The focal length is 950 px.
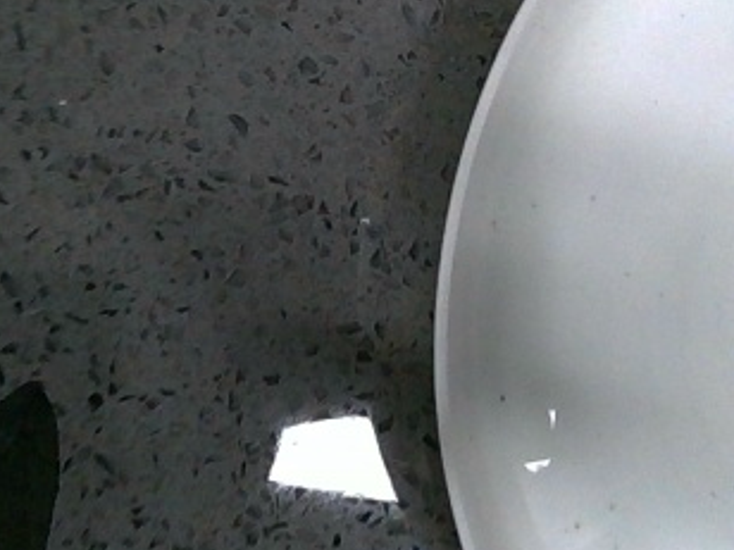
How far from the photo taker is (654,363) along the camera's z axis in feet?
0.502

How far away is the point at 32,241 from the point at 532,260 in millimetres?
73

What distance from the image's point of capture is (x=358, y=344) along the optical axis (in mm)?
142

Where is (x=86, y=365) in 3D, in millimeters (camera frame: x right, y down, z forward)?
(-39, 13, 133)

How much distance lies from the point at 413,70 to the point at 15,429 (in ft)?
0.260

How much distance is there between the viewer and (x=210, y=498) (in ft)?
0.454

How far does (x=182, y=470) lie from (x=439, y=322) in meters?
0.043

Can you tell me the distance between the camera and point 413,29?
141 millimetres

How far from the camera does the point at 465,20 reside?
5.63 inches

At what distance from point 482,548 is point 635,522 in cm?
3.5

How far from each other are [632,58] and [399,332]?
2.23 inches

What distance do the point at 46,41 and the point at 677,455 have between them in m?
0.115

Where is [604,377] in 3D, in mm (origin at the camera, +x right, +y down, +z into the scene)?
(37, 16, 151)

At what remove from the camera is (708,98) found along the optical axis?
0.501 ft

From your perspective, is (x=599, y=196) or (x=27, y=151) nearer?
(x=27, y=151)

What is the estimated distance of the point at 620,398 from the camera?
0.152 m

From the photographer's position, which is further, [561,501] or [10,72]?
[561,501]

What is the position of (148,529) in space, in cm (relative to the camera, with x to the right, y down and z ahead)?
(-3.1, 3.6, 13.6)

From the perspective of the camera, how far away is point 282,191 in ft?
0.451

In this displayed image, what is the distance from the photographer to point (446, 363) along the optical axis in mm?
129
